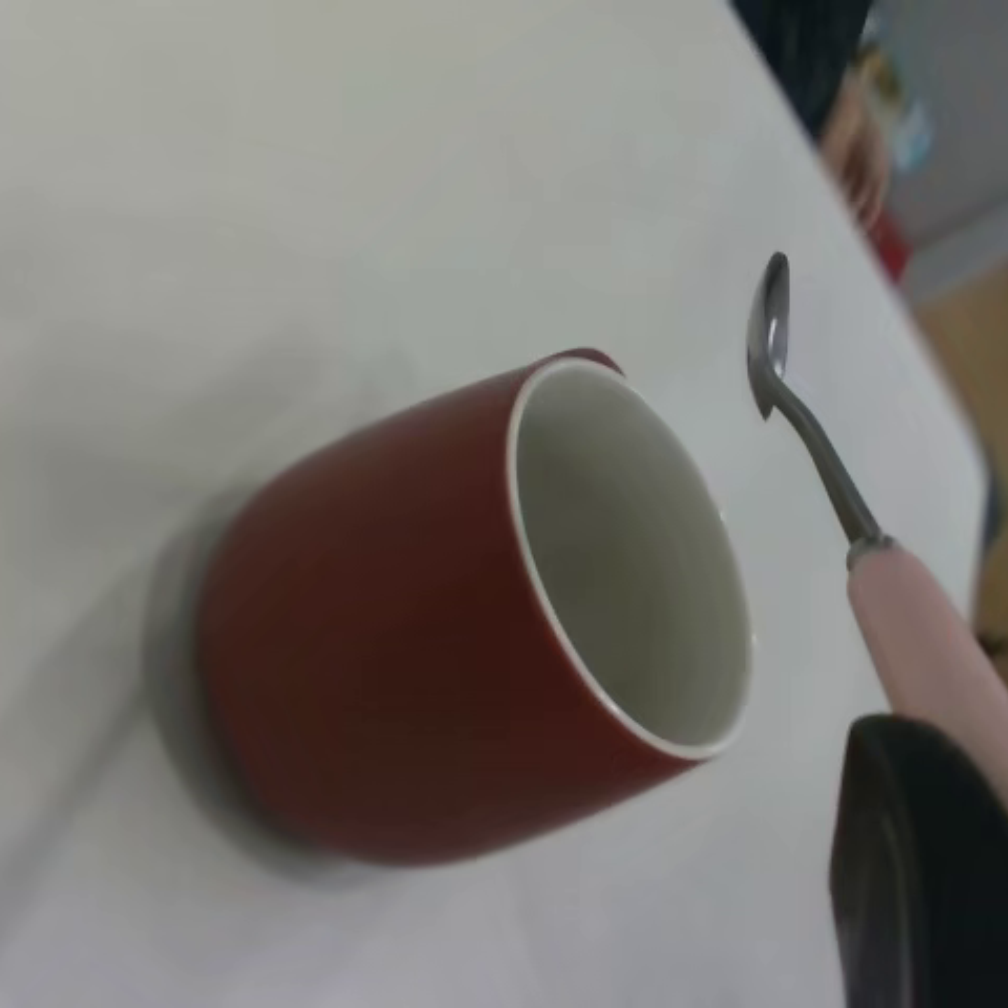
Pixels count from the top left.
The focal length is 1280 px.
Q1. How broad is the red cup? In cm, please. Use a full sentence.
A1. Width-wise, the red cup comes in at 11.3 centimeters.

